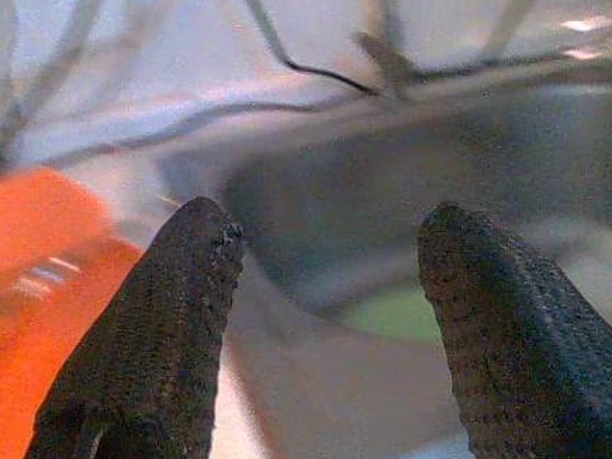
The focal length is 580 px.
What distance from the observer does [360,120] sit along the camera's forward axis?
0.57 meters

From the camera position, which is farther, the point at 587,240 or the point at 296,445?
the point at 587,240

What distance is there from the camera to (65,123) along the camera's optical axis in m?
0.54

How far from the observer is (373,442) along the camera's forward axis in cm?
19.1

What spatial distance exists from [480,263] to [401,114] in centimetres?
51.1

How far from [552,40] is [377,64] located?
290 millimetres

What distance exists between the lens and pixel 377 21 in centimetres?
59.4

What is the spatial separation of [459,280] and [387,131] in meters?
0.49

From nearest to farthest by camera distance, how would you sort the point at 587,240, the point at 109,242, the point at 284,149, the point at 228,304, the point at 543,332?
1. the point at 543,332
2. the point at 228,304
3. the point at 109,242
4. the point at 284,149
5. the point at 587,240

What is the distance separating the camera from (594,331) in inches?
2.70

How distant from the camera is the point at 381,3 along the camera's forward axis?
57.4cm

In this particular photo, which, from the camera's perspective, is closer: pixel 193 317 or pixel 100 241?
pixel 193 317

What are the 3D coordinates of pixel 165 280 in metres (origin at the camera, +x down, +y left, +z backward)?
(0.007, 0.019, -0.078)

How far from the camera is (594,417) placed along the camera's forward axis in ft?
0.20

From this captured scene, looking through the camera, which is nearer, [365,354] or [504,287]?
[504,287]

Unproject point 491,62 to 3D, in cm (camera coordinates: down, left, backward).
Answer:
(-20.2, -22.4, -68.1)

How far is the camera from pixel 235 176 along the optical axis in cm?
48.4

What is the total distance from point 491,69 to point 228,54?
0.32 meters

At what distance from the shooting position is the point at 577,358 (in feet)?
0.21

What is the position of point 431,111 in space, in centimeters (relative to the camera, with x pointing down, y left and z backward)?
(-12.0, -12.8, -58.0)

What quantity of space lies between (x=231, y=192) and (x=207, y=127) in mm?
137

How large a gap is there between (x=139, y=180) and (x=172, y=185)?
36mm

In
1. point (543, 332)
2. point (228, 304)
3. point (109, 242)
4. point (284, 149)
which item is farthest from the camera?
point (284, 149)
